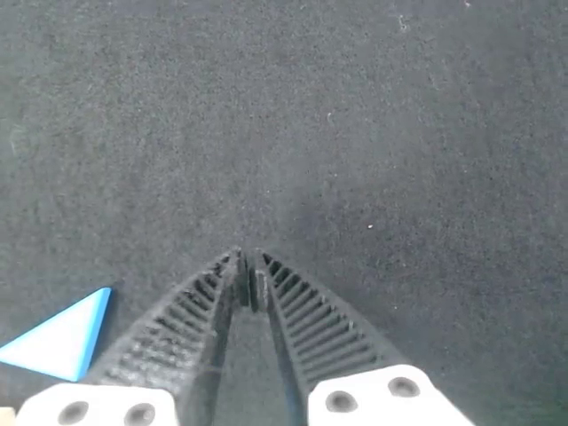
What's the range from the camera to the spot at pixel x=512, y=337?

149 millimeters

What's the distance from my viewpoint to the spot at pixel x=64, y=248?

159 millimeters

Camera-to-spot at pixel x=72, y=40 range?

167 millimeters

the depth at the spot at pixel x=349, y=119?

159 millimeters

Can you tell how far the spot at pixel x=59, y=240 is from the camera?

159 millimeters

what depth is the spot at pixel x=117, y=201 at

160 millimeters

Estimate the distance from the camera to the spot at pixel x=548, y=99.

156 millimeters

